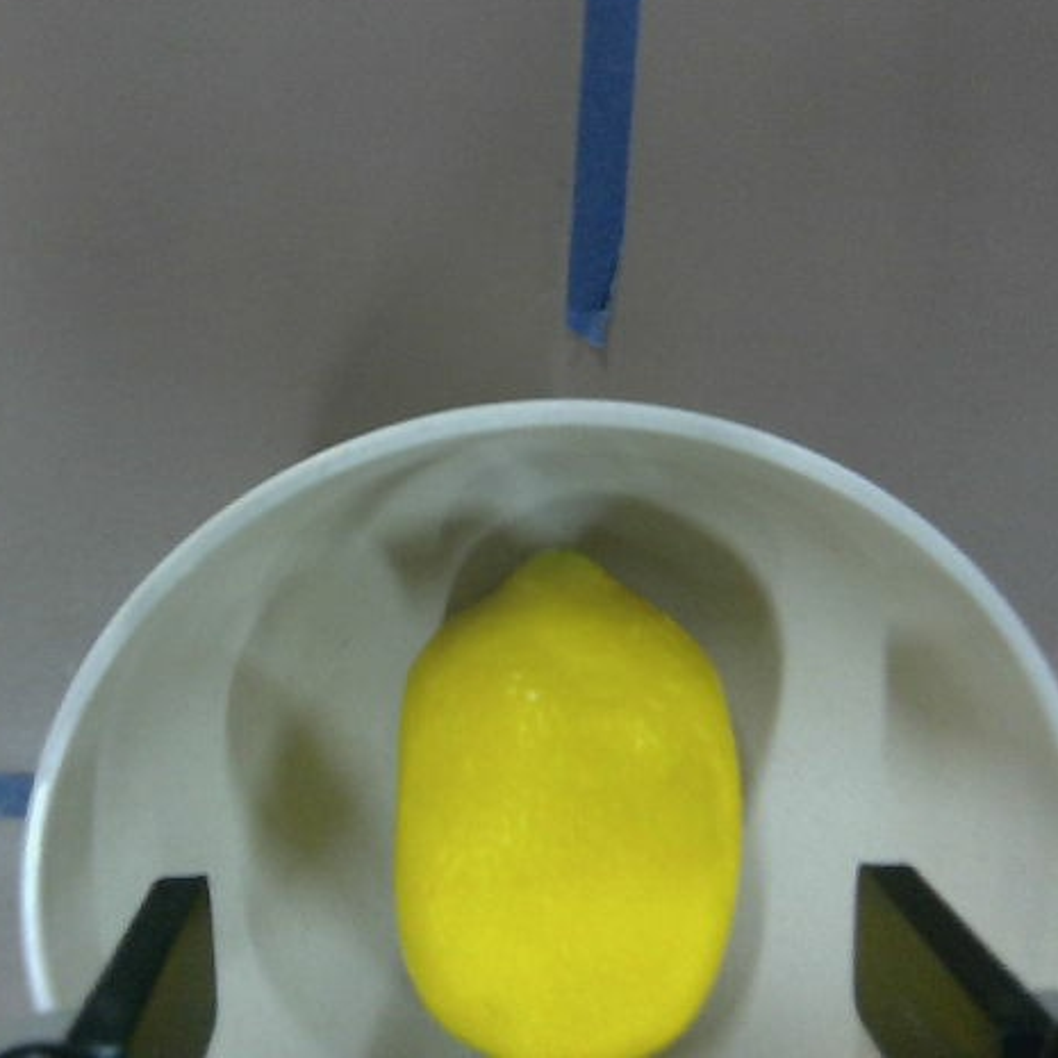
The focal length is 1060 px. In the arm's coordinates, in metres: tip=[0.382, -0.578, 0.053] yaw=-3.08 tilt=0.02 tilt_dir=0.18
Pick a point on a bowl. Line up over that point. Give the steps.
Bowl: pixel (224, 733)
Going straight down, the gripper lands at: (526, 890)
Offset right in the image ≈ -0.052 m
Offset up in the image ≈ 0.015 m
Image right, in the arm's axes = (cos(yaw), sin(yaw)) = (cos(-3.08), sin(-3.08)) = (-0.998, -0.062)
Image up, in the arm's axes = (-sin(yaw), cos(yaw)) = (0.062, -0.998)
Move = offset right × image right + offset up × image up = -0.052 × (-0.998, -0.062) + 0.015 × (0.062, -0.998) = (0.053, -0.012) m
Goal = tip + move = (0.382, -0.578) + (0.053, -0.012) = (0.435, -0.590) m
Length of the move = √(0.053² + (-0.012)²) = 0.054 m
Already lined up (within 0.02 m)? 0.054 ≥ 0.02, so no
